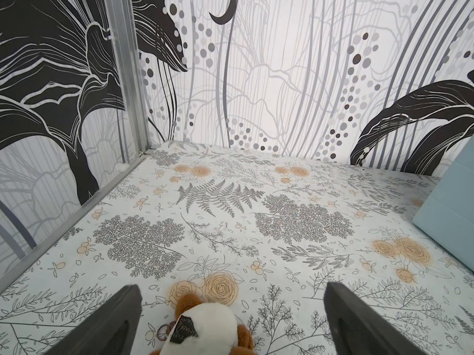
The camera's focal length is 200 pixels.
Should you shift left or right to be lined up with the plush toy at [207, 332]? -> That's left.
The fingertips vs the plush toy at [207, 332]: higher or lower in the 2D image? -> The fingertips are higher in the 2D image.
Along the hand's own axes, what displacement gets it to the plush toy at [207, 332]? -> Shift 1.8 cm left, 8.8 cm down and 2.9 cm forward.
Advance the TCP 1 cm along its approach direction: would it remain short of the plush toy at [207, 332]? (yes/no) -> yes
